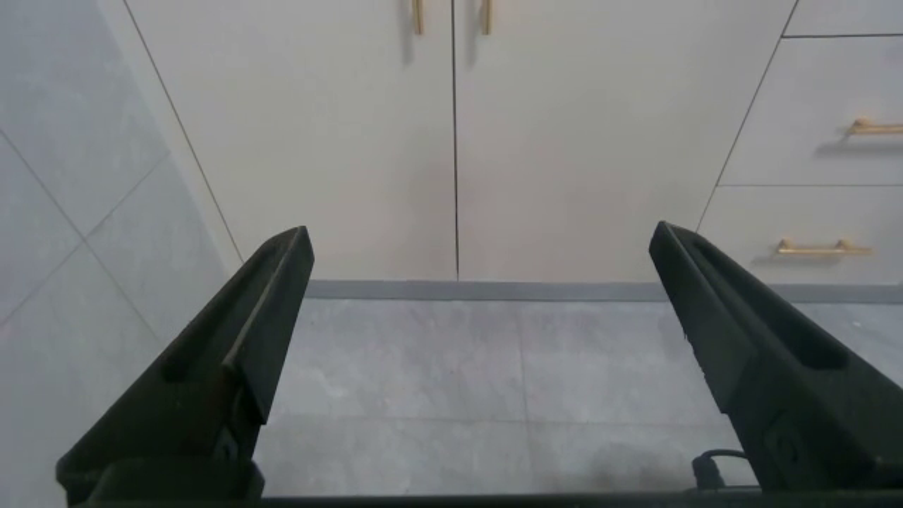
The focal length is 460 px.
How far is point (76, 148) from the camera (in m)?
0.537
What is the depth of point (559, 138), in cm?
69.6
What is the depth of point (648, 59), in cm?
61.0
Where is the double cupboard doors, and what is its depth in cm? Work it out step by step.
Location: (354, 143)
Endpoints: (189, 141), (732, 141)
Size in pixels = 732 − 189 = 543 px
True size ≈ 83.4 cm
Depth = focal length × true size ÷ size in pixels = 460 × 83.4 ÷ 543 = 70.7 cm
